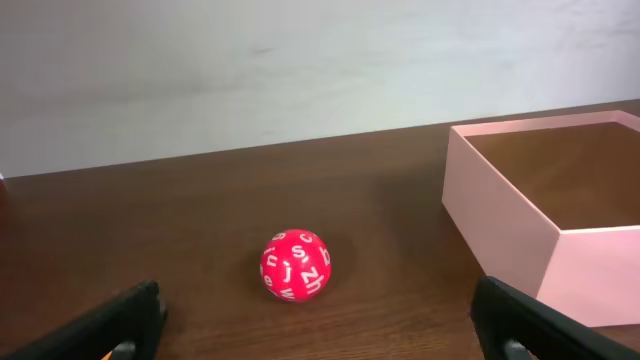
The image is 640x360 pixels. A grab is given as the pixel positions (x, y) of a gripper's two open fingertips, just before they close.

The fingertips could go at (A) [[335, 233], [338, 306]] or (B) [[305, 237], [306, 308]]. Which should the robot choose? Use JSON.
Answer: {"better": "B", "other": "slips"}

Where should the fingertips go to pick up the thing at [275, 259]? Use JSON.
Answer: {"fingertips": [[252, 266], [342, 267]]}

